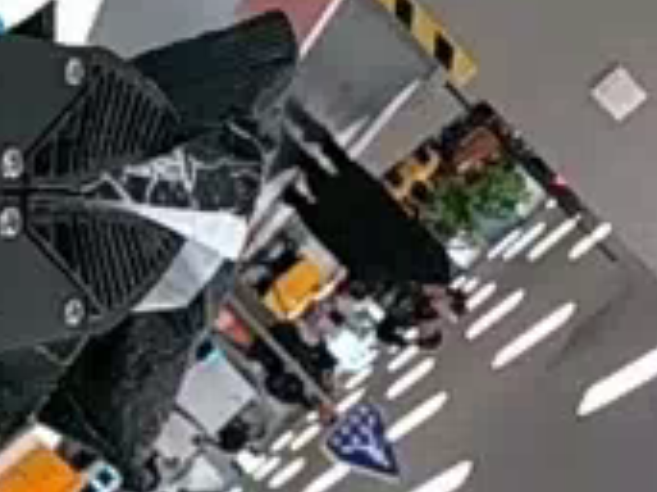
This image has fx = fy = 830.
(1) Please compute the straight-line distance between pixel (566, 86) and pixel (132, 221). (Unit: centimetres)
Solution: 245.3 cm
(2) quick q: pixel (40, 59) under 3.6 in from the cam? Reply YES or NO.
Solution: NO
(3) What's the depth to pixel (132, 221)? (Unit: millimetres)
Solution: 223 mm.
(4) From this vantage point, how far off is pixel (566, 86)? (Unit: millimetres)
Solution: About 2492 mm from the camera.
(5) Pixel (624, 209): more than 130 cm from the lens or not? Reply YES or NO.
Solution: YES
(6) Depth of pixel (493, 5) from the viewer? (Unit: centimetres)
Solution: Roughly 250.9 cm from the viewpoint.
